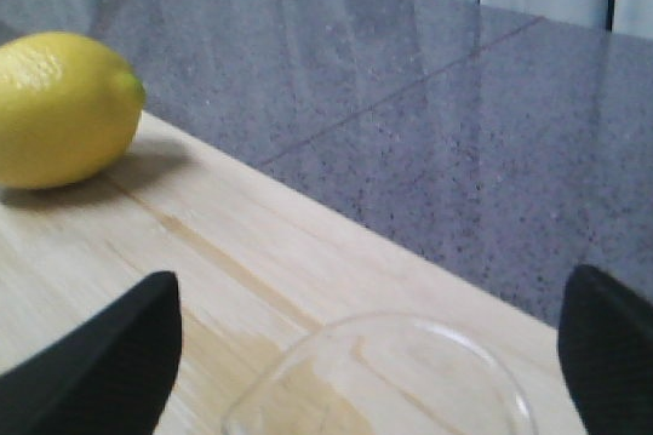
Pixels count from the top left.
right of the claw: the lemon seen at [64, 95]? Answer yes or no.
No.
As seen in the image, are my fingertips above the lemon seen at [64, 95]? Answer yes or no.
No.
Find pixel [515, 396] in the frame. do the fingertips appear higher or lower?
In the frame, the fingertips appear higher than pixel [515, 396].
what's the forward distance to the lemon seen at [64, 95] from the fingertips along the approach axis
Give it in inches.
Close to 5.4 in.
